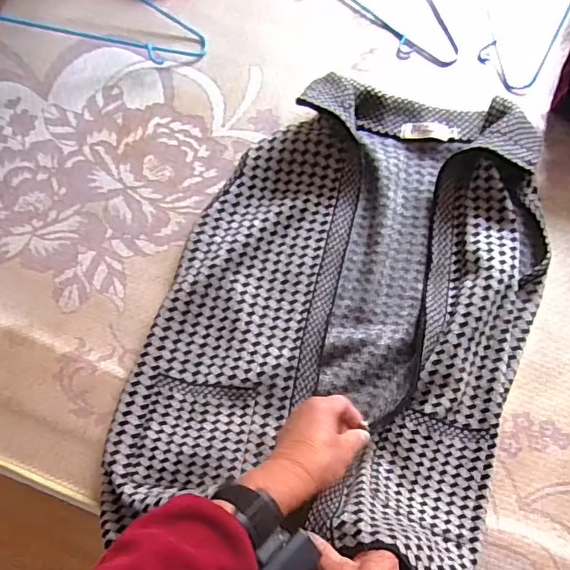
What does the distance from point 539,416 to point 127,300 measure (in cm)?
54.0

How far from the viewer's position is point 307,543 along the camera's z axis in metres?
0.38

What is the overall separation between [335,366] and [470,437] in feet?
0.59

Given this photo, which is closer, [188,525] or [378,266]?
[188,525]

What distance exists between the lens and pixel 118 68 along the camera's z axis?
0.79 m

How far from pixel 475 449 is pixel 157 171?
557 mm

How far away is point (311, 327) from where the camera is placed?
61.7 centimetres

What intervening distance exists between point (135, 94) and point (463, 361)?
23.28 inches

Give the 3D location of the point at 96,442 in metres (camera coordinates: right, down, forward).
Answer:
(-0.228, 0.194, 0.588)

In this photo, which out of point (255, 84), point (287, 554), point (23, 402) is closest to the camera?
point (287, 554)

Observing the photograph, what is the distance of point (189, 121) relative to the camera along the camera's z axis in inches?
29.78

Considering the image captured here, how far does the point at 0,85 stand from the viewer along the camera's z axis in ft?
2.60

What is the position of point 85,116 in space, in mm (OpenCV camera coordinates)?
(-285, -233, 770)

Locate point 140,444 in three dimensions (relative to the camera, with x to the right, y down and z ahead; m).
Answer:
(-0.169, 0.189, 0.566)

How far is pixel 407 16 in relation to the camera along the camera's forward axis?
0.79 metres

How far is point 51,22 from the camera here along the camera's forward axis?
82.2cm

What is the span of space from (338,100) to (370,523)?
0.51 m

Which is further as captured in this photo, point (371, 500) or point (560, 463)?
point (560, 463)

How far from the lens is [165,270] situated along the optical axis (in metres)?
0.68

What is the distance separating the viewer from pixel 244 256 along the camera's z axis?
2.162 feet

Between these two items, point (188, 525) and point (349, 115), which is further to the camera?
point (349, 115)

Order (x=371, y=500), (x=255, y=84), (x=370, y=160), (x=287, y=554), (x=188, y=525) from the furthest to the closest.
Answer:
(x=255, y=84) → (x=370, y=160) → (x=371, y=500) → (x=287, y=554) → (x=188, y=525)

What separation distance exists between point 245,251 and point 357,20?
1.324ft
